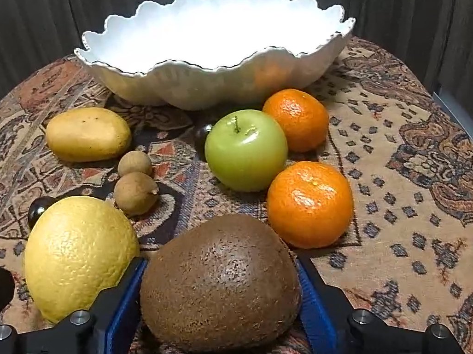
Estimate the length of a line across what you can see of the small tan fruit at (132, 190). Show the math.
Physical size ≈ 2.5 cm
Edges: (119, 178), (151, 207)
Size in the image = √((151 − 119)² + (207 − 178)²) = 43 px
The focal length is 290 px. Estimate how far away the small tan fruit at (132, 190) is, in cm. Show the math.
Distance = focal length × physical size ÷ size in the image = 290 × 2.5 ÷ 43 = 16.9 cm
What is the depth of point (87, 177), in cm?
19.9
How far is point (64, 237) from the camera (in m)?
0.099
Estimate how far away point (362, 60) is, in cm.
30.1
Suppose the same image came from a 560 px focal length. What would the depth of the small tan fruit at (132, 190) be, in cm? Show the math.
Distance = focal length × physical size ÷ size in the image = 560 × 2.5 ÷ 43 = 32.6 cm
